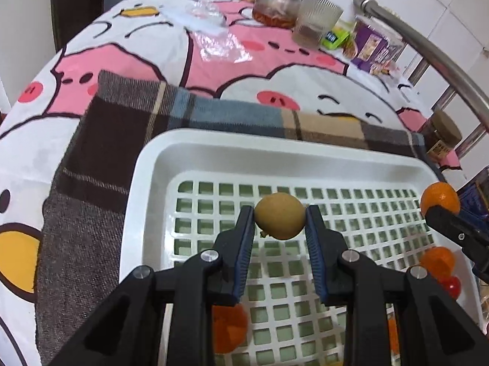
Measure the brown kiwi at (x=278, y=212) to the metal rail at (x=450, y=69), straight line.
62.6 cm.
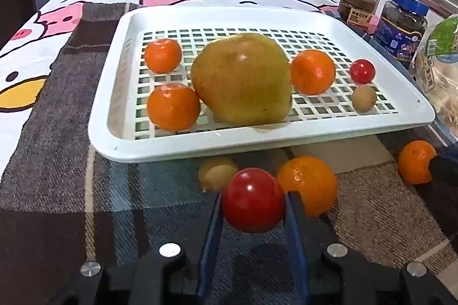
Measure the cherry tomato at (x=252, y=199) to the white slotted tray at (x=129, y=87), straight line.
17.7 cm.
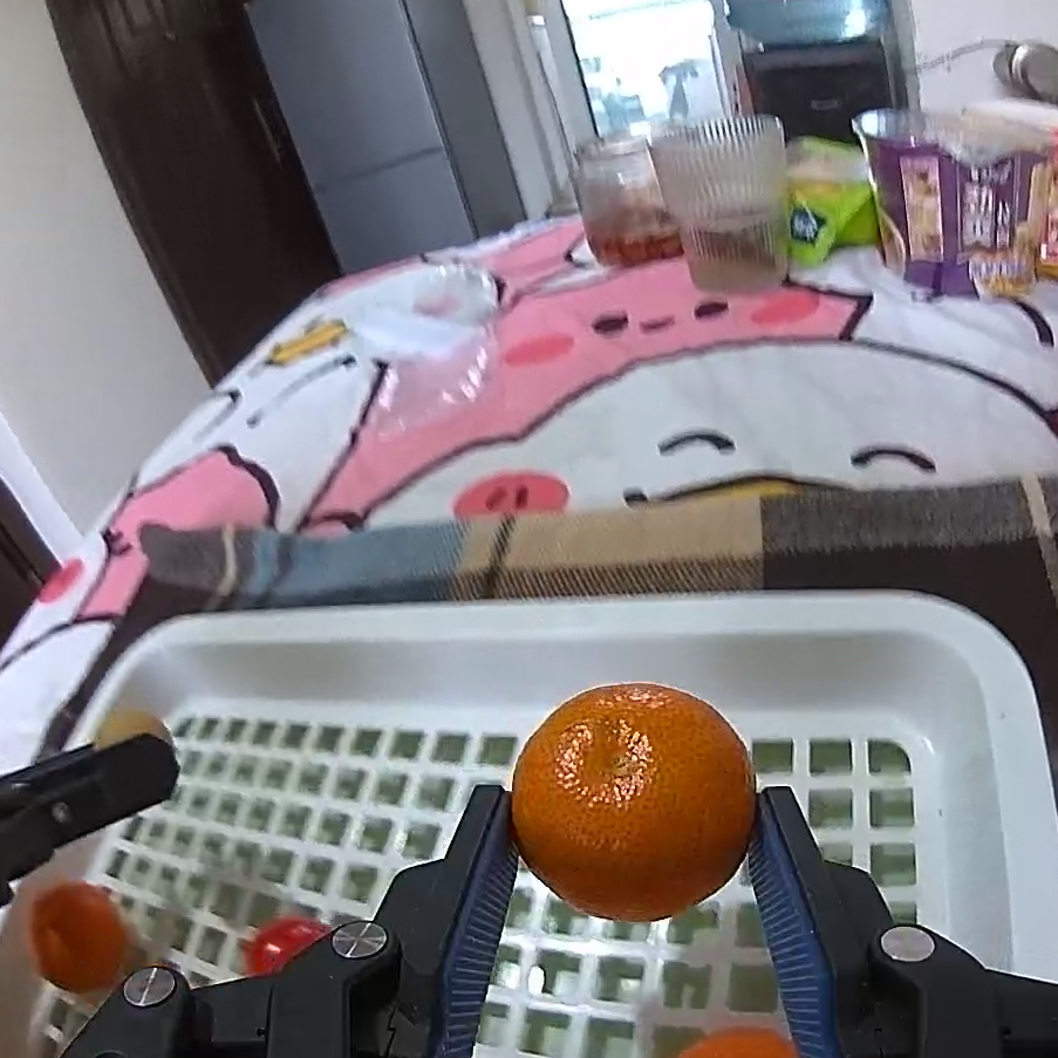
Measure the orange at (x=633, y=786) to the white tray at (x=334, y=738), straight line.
15.3 cm.
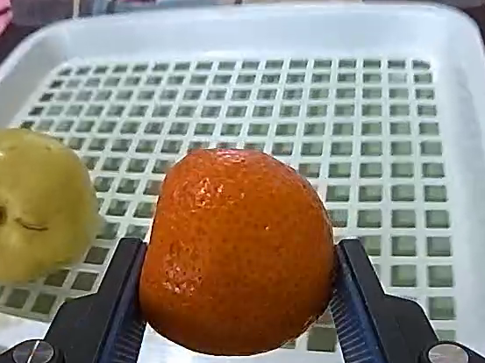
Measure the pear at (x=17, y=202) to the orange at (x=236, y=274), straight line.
14.3 cm.
